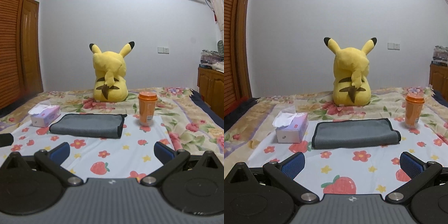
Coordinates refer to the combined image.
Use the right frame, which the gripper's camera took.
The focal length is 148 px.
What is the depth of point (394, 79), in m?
1.846
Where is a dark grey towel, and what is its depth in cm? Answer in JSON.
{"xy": [355, 134], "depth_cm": 51.1}
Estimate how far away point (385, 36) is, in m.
1.600
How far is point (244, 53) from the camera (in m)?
1.348
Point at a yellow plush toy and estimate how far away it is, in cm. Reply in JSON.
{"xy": [352, 77], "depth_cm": 78.0}
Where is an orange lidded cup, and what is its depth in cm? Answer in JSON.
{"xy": [414, 111], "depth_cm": 54.4}
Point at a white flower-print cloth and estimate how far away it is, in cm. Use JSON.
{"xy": [364, 166], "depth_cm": 38.3}
